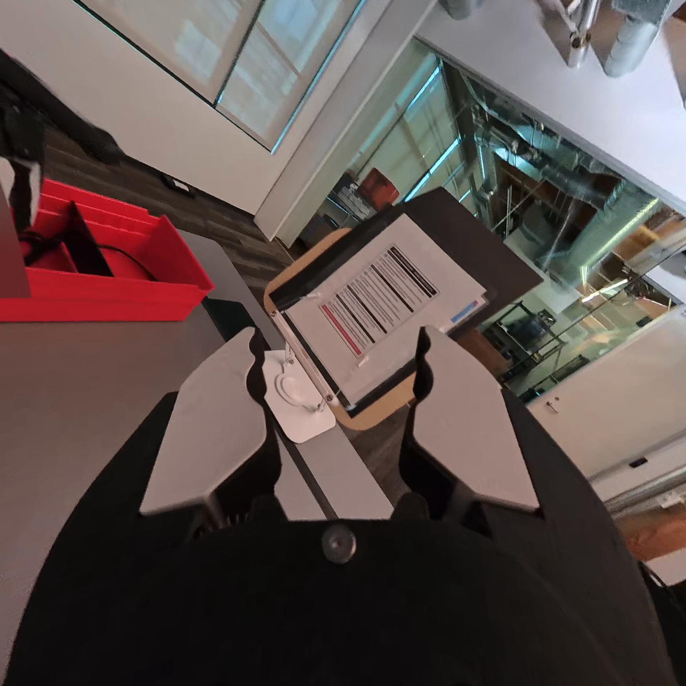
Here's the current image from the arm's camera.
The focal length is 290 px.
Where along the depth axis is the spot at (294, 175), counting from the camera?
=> ~327 cm
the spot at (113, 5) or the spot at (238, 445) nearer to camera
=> the spot at (238, 445)
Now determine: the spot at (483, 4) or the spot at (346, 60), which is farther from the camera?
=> the spot at (346, 60)
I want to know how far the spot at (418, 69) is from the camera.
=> ~295 cm
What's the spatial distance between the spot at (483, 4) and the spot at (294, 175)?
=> ~214 cm
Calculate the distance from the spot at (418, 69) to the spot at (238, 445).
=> ~411 cm
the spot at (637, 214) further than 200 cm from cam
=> yes
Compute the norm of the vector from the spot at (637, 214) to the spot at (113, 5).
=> ~477 cm
